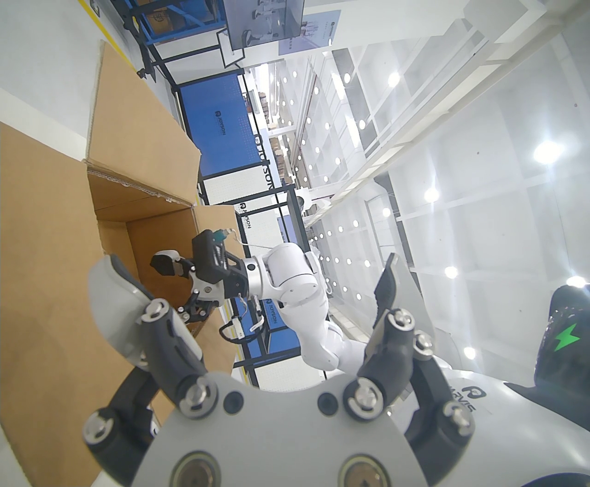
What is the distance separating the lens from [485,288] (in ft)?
12.404

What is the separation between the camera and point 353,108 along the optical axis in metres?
5.119

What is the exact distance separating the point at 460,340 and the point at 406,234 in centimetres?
243.1

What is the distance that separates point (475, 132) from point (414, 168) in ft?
4.078

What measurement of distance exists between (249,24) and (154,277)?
2.801m

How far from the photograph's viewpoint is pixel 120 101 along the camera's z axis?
21.9cm

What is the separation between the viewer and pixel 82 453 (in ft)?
0.369

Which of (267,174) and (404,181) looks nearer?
(267,174)

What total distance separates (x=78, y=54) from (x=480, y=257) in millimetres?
5623

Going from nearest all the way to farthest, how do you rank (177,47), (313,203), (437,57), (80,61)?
1. (80,61)
2. (177,47)
3. (437,57)
4. (313,203)

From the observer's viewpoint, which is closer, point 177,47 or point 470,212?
point 177,47

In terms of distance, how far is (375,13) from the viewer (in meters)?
2.643

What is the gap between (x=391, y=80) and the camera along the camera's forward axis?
4.198 m

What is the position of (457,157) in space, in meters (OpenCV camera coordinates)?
(3.142, -1.613, 3.794)

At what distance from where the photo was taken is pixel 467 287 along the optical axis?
13.184 ft

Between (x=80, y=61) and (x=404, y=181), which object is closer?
(x=80, y=61)

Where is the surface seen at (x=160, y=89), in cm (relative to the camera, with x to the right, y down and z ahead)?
(-151.3, -196.6, 263.4)

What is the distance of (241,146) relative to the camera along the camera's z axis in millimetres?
3191

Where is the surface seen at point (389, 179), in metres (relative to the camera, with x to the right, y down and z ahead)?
(2.671, -1.698, 5.417)

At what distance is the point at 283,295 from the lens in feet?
1.272

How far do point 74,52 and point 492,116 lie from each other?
506.2 centimetres

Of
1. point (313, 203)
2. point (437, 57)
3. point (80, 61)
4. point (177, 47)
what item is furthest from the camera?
point (313, 203)

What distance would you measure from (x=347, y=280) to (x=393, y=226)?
213.7 centimetres
